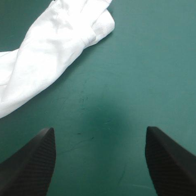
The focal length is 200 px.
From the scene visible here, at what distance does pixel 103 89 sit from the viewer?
0.284m

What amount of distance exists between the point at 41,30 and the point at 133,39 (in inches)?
5.21

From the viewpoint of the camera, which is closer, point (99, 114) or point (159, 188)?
point (159, 188)

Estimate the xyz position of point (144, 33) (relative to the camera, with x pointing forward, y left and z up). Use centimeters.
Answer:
(28.6, -6.6, 9.3)

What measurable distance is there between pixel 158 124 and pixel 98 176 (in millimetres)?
108

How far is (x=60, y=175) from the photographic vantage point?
27.9 centimetres

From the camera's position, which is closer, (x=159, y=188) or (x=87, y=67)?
(x=159, y=188)

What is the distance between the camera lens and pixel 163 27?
0.286 m

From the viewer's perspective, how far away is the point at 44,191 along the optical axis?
10.6 centimetres

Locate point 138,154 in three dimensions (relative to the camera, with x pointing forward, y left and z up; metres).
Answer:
(0.280, -0.055, -0.077)

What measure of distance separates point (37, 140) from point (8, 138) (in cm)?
20.5

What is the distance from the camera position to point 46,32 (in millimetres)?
286

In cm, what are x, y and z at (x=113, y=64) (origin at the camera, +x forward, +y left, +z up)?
(28.5, -2.2, 4.7)

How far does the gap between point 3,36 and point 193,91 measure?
0.280 m

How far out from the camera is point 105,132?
0.282 metres

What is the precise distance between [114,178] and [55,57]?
0.602 ft

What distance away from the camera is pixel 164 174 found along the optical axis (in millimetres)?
95

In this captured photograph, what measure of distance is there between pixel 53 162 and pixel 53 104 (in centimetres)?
17.0

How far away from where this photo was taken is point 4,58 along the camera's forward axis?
0.284m

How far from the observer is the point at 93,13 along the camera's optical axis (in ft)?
0.908

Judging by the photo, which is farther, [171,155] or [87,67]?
[87,67]
